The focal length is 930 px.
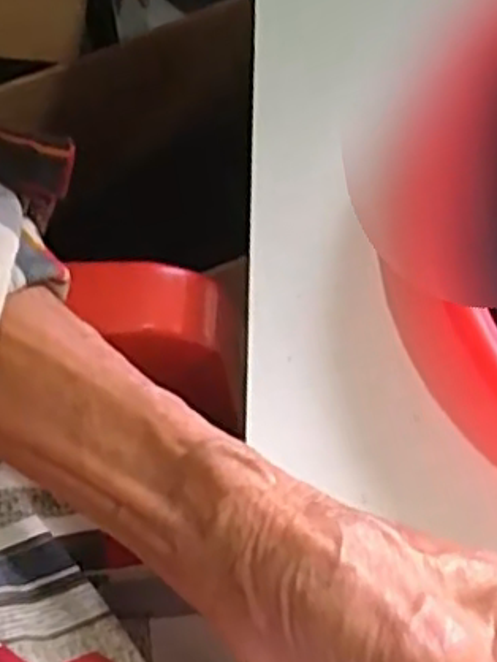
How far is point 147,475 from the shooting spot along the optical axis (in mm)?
257

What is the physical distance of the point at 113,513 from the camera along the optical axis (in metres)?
0.267

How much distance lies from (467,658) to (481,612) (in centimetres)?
2.3

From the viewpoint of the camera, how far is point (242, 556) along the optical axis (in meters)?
0.236

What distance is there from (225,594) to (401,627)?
0.181 feet

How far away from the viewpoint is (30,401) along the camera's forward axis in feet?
0.889

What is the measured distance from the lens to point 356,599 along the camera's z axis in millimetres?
216

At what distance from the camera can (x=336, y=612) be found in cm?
21.7

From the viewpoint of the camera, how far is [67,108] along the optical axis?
2.582 ft

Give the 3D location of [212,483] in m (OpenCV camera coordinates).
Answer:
(-0.010, 0.042, 0.248)

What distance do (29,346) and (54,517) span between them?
125 mm

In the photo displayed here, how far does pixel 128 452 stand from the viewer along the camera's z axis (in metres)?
0.260

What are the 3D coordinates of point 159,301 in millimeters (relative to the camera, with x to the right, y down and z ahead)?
(-35, -10, 365)

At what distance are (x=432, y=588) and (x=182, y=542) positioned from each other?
0.230 ft

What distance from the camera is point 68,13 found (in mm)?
739

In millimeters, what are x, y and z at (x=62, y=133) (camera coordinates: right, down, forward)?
(-157, -163, 801)
